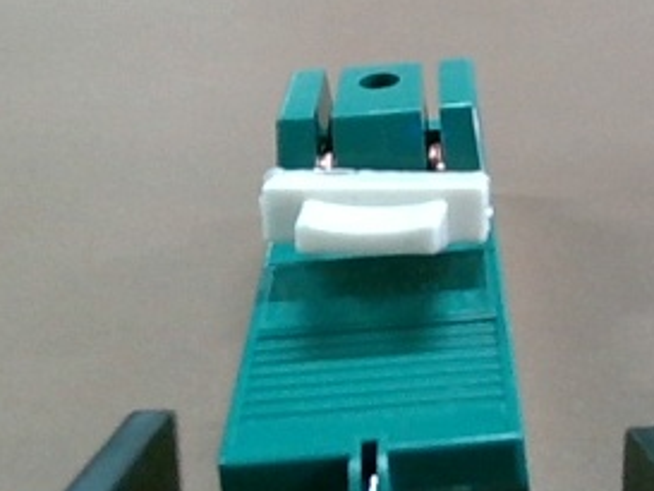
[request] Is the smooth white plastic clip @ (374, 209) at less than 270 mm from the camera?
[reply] Yes
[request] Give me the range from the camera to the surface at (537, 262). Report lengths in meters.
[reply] About 0.215 m.
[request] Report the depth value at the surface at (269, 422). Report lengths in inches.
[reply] Estimated at 5.5 in.
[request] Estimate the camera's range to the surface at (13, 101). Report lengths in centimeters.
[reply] About 34.4 cm.
